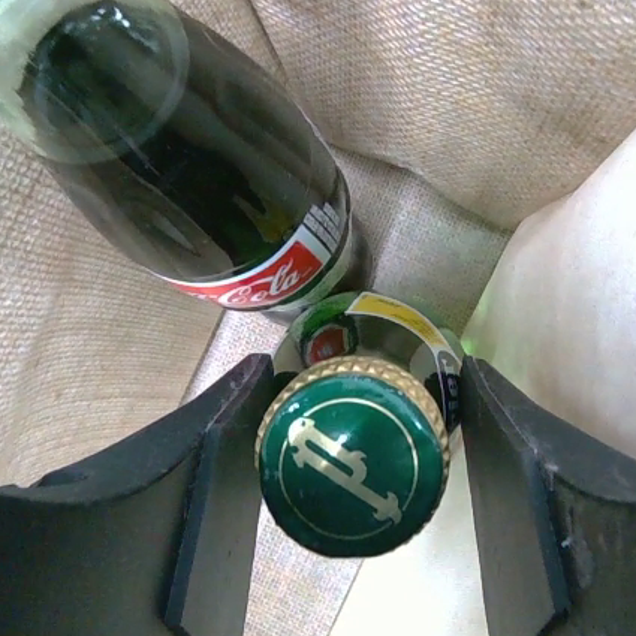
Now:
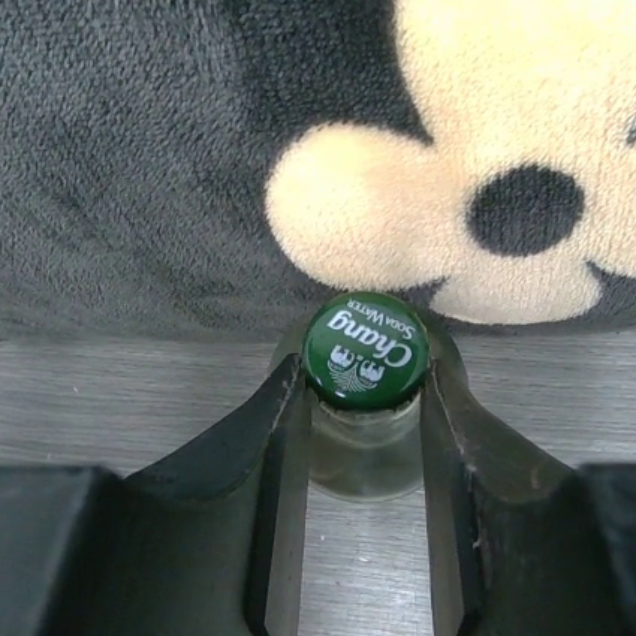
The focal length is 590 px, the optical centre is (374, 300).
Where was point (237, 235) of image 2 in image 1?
out of view
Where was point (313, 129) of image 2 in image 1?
out of view
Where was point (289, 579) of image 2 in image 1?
on the gripper
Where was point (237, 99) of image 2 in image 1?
out of view
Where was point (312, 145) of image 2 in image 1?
out of view
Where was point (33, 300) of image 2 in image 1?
out of view
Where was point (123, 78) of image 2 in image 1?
out of view
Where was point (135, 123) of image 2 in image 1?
out of view
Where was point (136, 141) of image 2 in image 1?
out of view
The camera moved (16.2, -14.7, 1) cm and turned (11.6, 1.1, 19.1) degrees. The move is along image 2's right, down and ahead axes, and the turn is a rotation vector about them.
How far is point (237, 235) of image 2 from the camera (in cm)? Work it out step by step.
Same point in image 1: out of view, so can't triangulate
Depth ~ 12.9 cm
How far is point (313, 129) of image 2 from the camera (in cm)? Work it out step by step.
Same point in image 1: out of view, so can't triangulate
Depth ~ 10.5 cm
